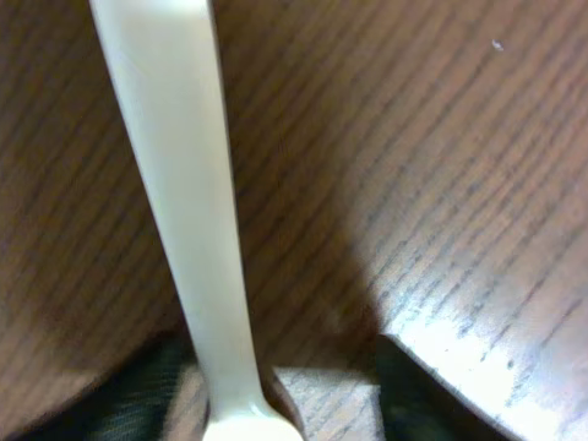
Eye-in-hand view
Q1. How far from the camera would you say the point at (576,82) is in inches? Round it.
A1. Approx. 3 inches.

Q2. How far from the camera would you say the point at (420,214) is in inches? Round it.
A2. Approx. 3 inches.

Q3. How far from the camera would you say the point at (125,66) is in inches? Round it.
A3. Approx. 3 inches.

Q4. How far from the camera would you say the point at (310,22) is in inches? Round it.
A4. Approx. 3 inches.

Q5. How far from the camera would you say the point at (556,234) is in inches? Round it.
A5. Approx. 4 inches.

Q6. How far from the camera would you say the point at (34,44) is in inches? Round it.
A6. Approx. 3 inches.

Q7. I want to know how far the point at (544,64) is from the camera. Use inches. Round it.
A7. Approx. 3 inches.

Q8. How far is the point at (420,214) from the point at (310,22) in inches? Round it.
A8. Approx. 2 inches.

